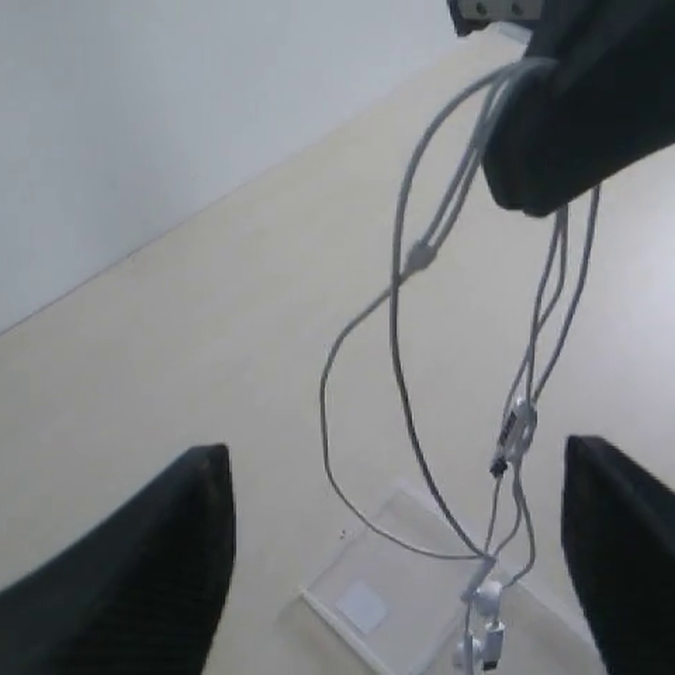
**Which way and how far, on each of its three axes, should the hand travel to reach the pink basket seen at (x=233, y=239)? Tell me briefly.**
I don't see a pink basket.

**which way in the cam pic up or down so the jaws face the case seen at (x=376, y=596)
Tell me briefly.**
Down, toward the case seen at (x=376, y=596).

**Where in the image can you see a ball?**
I don't see a ball.

